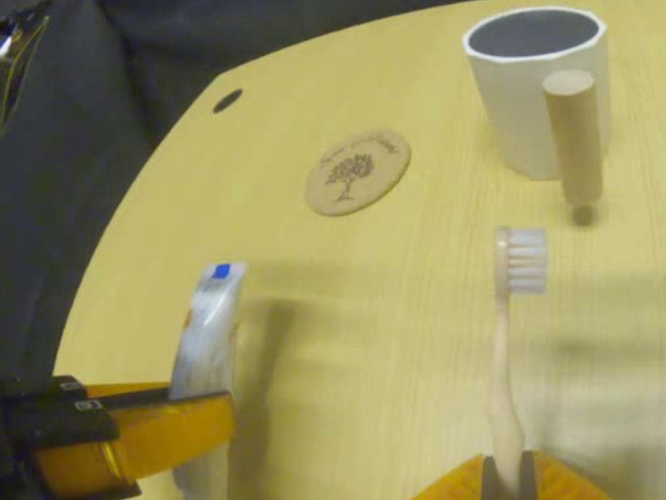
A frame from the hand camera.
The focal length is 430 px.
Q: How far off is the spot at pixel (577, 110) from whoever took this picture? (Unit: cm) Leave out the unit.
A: 14
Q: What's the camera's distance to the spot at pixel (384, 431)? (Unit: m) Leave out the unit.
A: 0.20
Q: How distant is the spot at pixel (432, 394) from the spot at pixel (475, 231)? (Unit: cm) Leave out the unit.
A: 11
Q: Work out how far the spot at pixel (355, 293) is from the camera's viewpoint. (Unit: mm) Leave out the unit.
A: 255
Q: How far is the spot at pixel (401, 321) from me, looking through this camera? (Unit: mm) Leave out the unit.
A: 226
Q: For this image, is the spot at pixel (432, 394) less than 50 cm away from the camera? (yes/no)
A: Yes
